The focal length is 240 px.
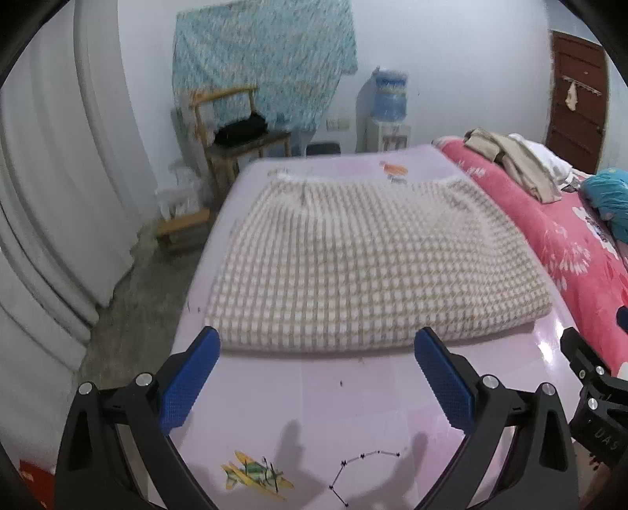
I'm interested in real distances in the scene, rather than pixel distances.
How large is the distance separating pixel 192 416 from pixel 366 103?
202.9 cm

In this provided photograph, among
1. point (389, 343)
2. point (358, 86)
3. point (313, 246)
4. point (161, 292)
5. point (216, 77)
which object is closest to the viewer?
point (389, 343)

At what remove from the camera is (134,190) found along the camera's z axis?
3.869ft

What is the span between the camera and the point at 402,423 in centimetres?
18.5

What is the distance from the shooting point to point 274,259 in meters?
0.309

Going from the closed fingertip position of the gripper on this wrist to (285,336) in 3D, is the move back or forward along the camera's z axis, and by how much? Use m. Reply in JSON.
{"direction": "forward", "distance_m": 0.111}

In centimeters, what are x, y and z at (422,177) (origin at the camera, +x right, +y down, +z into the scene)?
(26.7, -21.1, 52.1)

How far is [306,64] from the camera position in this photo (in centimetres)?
130.2

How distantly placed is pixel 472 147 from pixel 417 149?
0.180 metres

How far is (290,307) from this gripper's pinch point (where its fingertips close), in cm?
13.4

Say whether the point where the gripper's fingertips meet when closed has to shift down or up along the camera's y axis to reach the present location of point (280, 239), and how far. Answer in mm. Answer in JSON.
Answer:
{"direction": "up", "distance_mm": 69}

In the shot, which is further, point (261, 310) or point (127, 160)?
point (127, 160)

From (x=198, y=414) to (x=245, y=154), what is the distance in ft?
3.719

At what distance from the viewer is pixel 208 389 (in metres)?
0.224

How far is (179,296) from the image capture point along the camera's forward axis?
0.941m

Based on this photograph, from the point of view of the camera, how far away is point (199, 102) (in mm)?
1012

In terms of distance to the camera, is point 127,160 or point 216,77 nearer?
point 127,160

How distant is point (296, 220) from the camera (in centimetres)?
34.7

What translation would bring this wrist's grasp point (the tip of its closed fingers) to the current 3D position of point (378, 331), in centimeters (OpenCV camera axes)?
(6.6, 3.5, 10.5)

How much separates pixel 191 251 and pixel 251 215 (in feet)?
3.119

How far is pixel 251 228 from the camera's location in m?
0.347

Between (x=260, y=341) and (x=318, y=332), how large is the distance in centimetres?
6.2

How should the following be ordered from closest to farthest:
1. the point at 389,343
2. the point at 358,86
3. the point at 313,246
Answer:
the point at 389,343 → the point at 313,246 → the point at 358,86

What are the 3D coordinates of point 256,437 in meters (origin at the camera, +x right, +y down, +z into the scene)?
(-0.056, 0.169, 0.187)

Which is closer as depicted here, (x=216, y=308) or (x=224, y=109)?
(x=216, y=308)

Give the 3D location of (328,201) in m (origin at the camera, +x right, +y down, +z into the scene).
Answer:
(0.025, -0.104, 0.387)

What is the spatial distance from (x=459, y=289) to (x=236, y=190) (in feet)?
1.647
